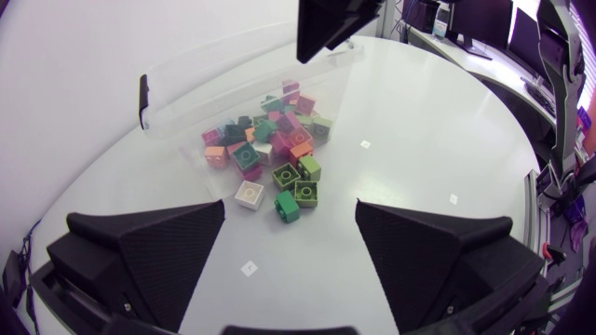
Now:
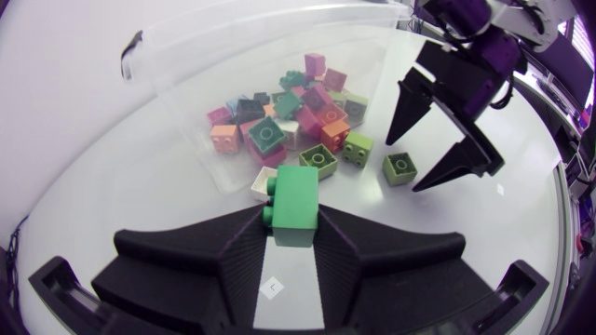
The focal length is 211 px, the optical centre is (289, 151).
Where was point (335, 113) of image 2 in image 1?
[303, 136]
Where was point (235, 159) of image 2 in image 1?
[223, 173]
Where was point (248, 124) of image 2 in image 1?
[233, 146]
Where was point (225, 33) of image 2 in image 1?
[211, 98]
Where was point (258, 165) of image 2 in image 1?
[240, 178]
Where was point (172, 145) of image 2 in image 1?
[174, 157]
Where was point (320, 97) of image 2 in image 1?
[290, 123]
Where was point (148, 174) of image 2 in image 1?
[155, 182]
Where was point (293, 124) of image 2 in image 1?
[268, 146]
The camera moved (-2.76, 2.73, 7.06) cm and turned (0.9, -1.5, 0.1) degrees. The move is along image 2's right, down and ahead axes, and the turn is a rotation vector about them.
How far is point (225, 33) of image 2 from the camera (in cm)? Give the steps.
Same point in image 1: (211, 98)
Lens distortion: too large to triangulate
Depth by eye ≈ 11.3 cm
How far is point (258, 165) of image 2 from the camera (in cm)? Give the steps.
Same point in image 1: (240, 178)
Lens distortion: small
With the camera's turn undone = (240, 178) rotated by (-0.9, 1.5, -0.1) degrees = (246, 181)
Shift in y = 181 - 165 = 16 px
Pixels from centre = 181 - 151 = 30 px
Depth = (focal length * move down - pixels from centre * move ahead) / shift = (211 * 2.73 - 30 * 7.06) / 16 = (576.03 - 211.8) / 16 = 364.23 / 16 = 22.8 cm
